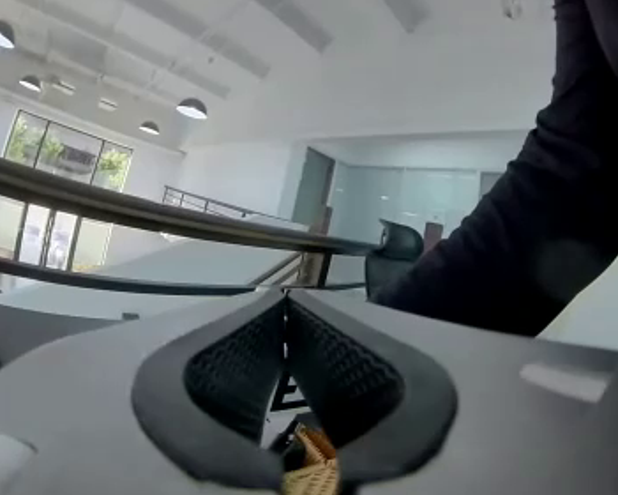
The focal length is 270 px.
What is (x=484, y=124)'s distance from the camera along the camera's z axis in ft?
6.79

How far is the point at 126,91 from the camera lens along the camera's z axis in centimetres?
482.7

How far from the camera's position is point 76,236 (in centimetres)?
547.1

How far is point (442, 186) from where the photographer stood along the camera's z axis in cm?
406.1

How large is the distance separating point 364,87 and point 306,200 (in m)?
2.26

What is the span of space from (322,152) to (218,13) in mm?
3008

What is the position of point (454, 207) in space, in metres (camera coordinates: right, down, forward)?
(2.301, -0.523, 3.955)

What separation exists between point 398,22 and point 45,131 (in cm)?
736.9

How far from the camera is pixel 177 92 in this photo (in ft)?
16.21

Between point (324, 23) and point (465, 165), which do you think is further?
point (465, 165)

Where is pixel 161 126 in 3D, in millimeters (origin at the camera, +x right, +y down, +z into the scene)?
(-3742, -2856, 5603)

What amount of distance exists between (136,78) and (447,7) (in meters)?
6.26

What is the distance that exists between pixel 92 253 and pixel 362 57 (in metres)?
7.70

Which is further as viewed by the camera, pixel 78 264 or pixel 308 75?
pixel 78 264

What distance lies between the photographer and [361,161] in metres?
4.79

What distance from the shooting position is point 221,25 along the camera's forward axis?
9.531 feet

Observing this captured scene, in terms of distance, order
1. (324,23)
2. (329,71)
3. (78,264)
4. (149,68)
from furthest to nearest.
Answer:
(78,264) > (149,68) > (329,71) > (324,23)

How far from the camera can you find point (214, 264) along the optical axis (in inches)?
94.46

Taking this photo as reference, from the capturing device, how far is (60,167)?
4.59 metres

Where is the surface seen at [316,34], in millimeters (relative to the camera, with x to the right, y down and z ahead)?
(162, -3022, 3015)

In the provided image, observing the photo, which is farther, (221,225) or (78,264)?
(78,264)

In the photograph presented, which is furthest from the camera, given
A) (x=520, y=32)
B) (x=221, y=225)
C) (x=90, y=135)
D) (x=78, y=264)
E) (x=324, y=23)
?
(x=78, y=264)

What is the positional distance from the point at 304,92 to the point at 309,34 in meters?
0.91
